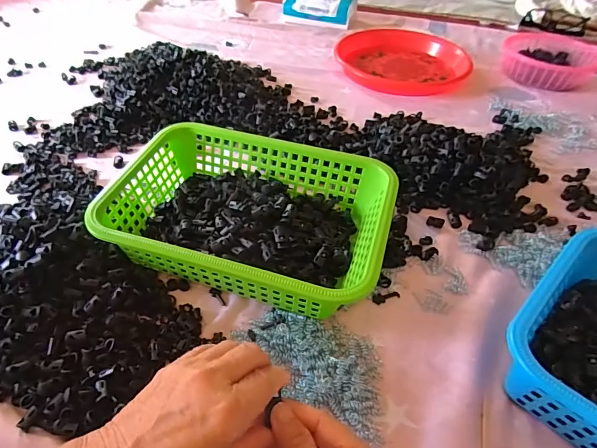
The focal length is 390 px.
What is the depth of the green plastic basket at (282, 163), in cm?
45.1
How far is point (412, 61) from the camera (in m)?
0.756
